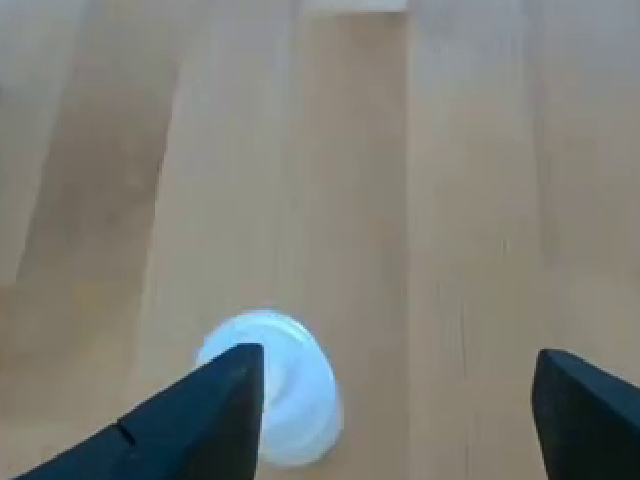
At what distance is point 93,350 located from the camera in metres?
0.228

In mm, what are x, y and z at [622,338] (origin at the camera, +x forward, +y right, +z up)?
(210, 98, -32)

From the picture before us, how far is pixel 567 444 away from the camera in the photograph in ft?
0.294

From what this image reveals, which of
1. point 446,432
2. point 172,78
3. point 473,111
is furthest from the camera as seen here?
point 172,78

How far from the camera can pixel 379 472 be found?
0.658 ft

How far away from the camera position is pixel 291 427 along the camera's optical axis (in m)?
0.169

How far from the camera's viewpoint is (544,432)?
0.097m

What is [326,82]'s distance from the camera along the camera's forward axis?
0.871 feet

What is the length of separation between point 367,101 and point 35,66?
0.142 meters

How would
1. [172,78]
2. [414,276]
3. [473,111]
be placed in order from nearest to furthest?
1. [414,276]
2. [473,111]
3. [172,78]

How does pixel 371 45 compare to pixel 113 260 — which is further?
pixel 371 45

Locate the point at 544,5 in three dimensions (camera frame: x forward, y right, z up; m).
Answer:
(0.271, 0.092, 0.096)

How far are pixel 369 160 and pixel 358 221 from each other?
2.6 centimetres

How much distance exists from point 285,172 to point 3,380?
122mm

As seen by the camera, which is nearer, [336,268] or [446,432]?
[446,432]

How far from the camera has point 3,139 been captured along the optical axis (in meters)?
0.270

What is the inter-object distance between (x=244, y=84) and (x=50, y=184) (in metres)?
0.085

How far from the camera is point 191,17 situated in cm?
28.8

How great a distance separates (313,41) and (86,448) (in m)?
0.231

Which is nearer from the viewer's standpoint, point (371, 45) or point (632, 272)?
point (632, 272)

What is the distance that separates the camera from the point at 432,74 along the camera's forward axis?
0.261 meters

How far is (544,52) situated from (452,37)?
0.120ft

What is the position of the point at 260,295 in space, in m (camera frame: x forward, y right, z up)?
(0.230, -0.020, -0.019)
